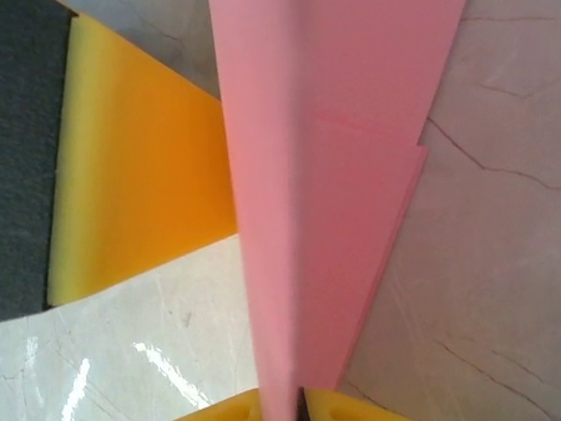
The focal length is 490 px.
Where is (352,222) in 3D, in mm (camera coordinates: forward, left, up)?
(92, -13, -2)

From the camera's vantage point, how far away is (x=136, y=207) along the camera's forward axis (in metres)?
0.066

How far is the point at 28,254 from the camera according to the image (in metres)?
0.060

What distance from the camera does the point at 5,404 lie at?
18.3 cm

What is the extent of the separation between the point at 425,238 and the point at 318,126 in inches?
1.12

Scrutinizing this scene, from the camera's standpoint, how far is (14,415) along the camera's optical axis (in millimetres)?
179

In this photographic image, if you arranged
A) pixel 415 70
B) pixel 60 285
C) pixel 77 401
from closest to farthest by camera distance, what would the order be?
1. pixel 60 285
2. pixel 415 70
3. pixel 77 401

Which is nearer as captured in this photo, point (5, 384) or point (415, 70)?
point (415, 70)

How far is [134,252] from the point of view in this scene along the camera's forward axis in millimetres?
67

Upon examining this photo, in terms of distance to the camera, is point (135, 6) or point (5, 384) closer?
point (135, 6)

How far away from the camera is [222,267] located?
11.5 cm

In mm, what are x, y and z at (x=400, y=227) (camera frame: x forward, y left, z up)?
(90, -22, -3)

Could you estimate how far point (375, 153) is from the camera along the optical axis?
0.291 ft

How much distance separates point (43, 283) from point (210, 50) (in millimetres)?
70

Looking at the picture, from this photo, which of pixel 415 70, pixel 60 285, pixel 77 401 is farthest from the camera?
pixel 77 401

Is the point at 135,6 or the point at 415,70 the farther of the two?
the point at 135,6

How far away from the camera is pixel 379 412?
7.6 centimetres

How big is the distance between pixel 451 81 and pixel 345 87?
0.060 ft

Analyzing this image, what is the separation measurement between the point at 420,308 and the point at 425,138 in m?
0.030

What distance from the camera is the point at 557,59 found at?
74mm

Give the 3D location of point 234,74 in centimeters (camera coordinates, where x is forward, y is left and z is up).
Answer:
(10.5, 1.0, 2.9)

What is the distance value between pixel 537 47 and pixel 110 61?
6.2cm

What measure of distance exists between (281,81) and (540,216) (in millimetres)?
52
